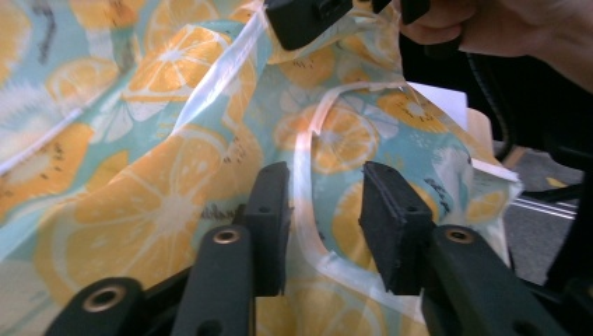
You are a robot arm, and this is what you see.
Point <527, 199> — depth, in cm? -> 120.5 cm, roughly.
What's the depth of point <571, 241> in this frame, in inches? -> 15.4 in from the camera.
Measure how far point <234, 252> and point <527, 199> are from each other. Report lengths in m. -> Somewhere around 1.482 m.
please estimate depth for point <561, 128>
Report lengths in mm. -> About 334 mm.
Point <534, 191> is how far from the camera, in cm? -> I'd say 123.3 cm.
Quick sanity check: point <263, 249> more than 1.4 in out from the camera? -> Yep
